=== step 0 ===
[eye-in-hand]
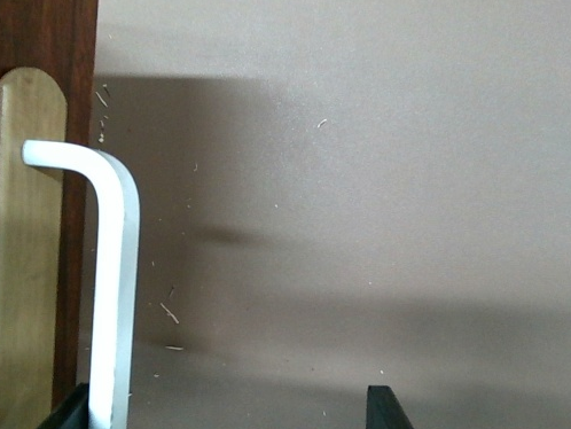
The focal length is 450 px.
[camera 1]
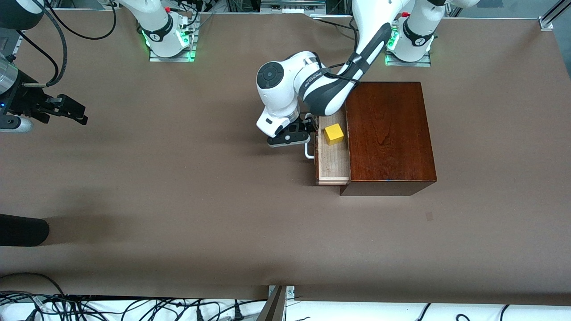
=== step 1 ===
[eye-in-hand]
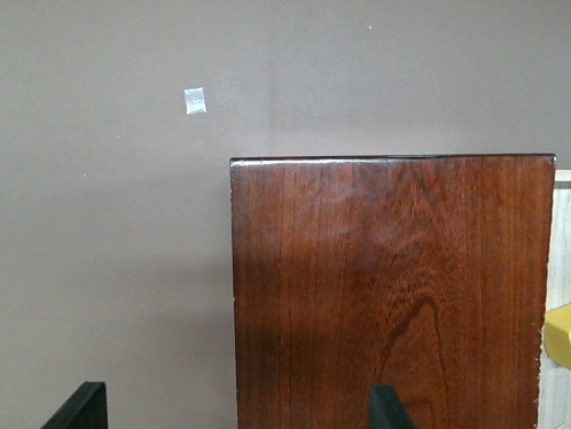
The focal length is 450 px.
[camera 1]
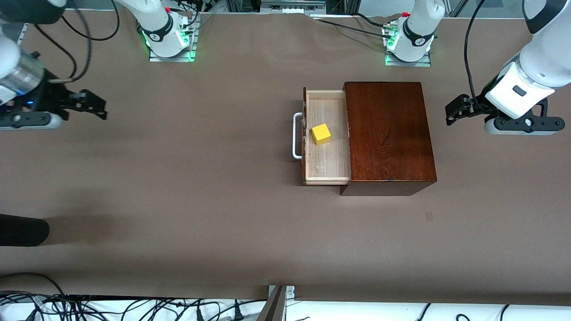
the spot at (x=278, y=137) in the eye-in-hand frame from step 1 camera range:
21.9 inches
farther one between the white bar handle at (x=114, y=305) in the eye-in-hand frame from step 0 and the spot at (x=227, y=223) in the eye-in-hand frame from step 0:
The spot at (x=227, y=223) in the eye-in-hand frame from step 0
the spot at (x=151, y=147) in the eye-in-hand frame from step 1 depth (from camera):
21.7 inches
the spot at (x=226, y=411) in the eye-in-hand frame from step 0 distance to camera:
10.8 inches
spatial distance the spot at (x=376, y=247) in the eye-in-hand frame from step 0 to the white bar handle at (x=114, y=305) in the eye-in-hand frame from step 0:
6.7 inches
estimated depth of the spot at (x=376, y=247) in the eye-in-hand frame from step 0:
10.2 inches
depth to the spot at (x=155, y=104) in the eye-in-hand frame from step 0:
10.9 inches
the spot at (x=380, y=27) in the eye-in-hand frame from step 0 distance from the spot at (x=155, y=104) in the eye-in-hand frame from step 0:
5.6 inches
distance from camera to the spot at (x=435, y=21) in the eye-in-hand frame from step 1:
21.7 inches
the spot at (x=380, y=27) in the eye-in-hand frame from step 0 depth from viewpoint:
10.1 inches
